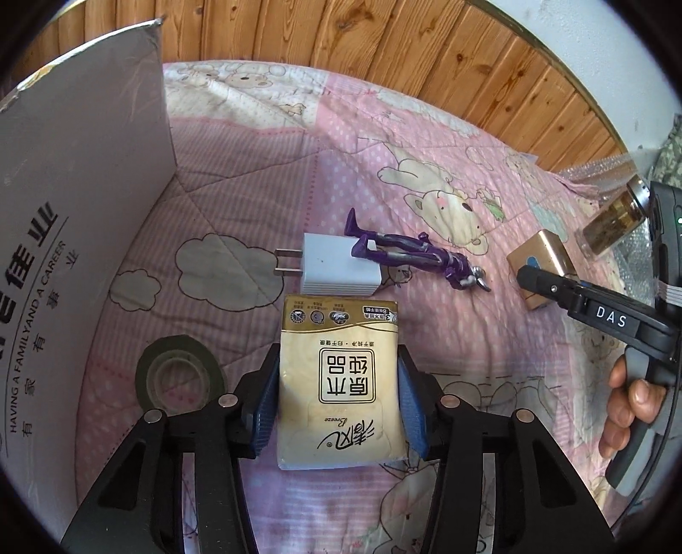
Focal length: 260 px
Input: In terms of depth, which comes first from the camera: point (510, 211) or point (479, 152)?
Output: Point (510, 211)
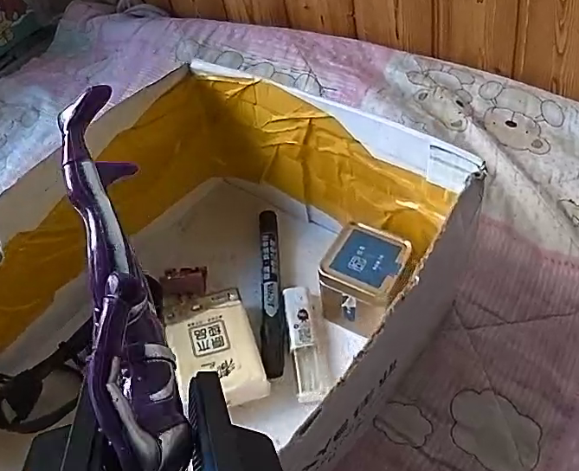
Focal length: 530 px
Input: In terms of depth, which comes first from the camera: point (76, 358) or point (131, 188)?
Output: Point (76, 358)
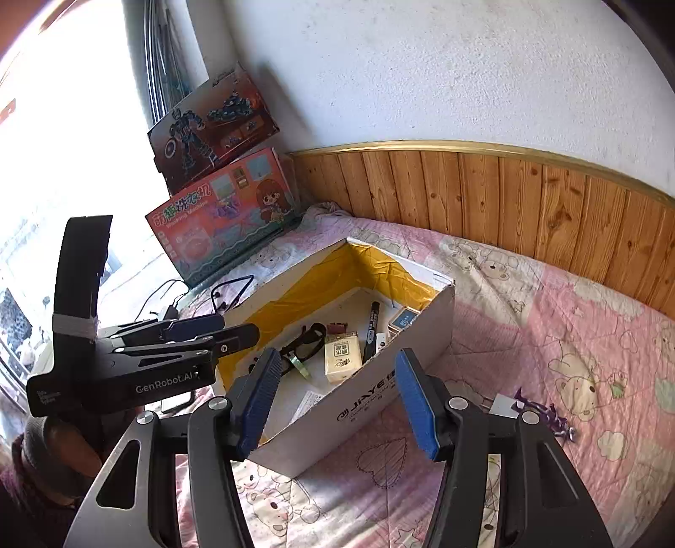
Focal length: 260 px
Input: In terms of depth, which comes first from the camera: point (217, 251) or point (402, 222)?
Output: Point (402, 222)
